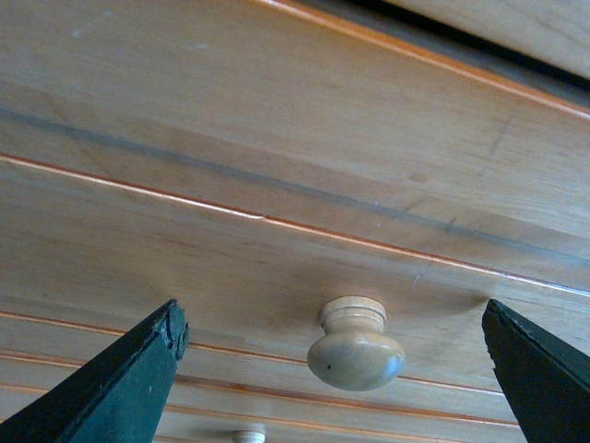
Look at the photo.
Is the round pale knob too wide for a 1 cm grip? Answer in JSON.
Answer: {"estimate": true}
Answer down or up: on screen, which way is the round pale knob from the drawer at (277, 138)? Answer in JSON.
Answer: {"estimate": "down"}
